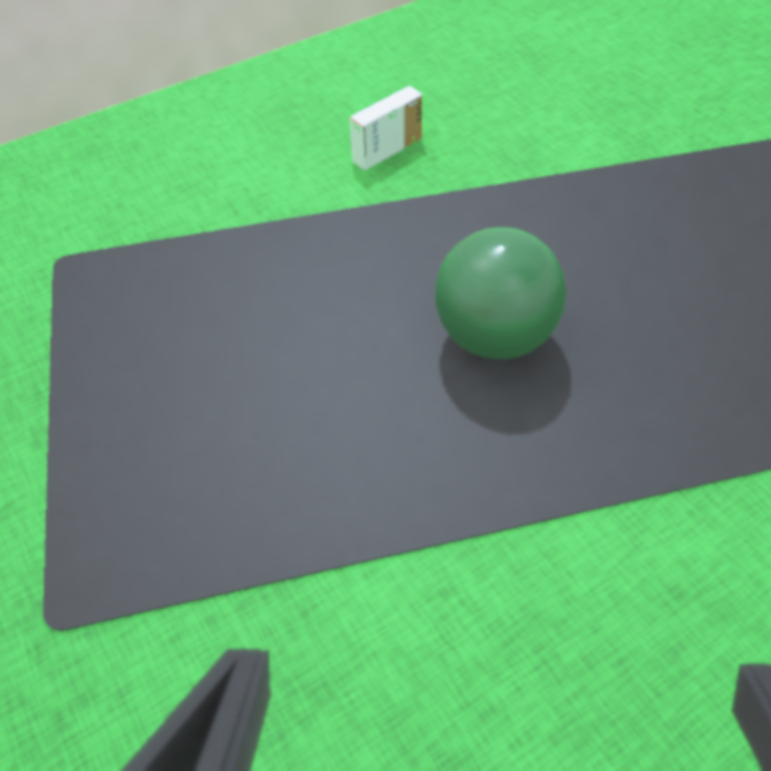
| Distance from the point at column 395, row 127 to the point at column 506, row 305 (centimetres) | 20.0 |
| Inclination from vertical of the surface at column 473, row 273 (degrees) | 53 |
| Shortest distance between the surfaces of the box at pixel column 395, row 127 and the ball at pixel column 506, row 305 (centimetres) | 13.0 |
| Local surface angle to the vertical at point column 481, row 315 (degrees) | 24 |
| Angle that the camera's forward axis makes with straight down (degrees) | 37 |
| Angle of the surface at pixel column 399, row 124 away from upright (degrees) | 0 |
